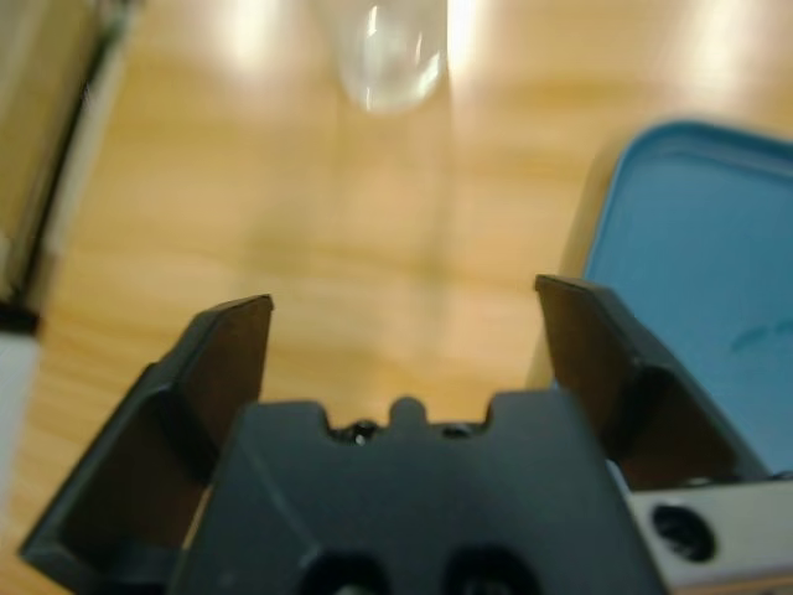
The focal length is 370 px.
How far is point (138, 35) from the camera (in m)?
0.26
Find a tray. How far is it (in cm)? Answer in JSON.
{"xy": [693, 285], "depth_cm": 17.8}
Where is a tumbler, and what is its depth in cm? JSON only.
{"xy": [390, 56], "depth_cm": 22.4}
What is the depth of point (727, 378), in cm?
17.0
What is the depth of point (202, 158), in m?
0.24
